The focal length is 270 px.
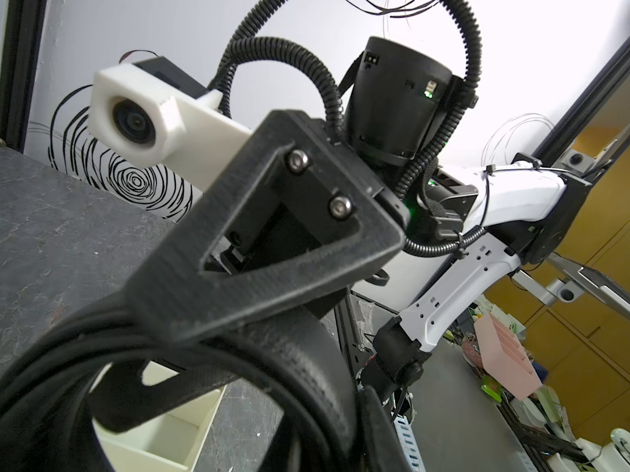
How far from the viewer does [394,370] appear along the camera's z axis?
18.00 inches

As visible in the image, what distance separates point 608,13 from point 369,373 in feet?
2.795

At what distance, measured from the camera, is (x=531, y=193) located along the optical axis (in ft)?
0.961

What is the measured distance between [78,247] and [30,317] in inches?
5.30

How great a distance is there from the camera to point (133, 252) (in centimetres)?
49.1

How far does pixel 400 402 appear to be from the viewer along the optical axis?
0.443 meters

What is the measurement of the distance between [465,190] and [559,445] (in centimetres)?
84.3

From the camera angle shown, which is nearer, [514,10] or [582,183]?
[582,183]

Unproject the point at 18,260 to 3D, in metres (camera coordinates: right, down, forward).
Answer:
(-0.386, 0.030, 0.382)

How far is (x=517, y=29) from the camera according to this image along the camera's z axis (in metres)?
0.542

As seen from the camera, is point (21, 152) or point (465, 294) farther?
point (21, 152)

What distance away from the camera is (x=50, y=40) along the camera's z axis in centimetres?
52.6

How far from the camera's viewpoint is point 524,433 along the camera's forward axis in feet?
2.089

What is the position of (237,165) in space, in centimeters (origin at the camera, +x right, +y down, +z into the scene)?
(-2.2, -1.9, 7.9)

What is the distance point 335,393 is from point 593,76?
909mm

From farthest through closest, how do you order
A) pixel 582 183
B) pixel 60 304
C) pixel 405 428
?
pixel 405 428
pixel 60 304
pixel 582 183

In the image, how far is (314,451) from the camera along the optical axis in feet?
0.202
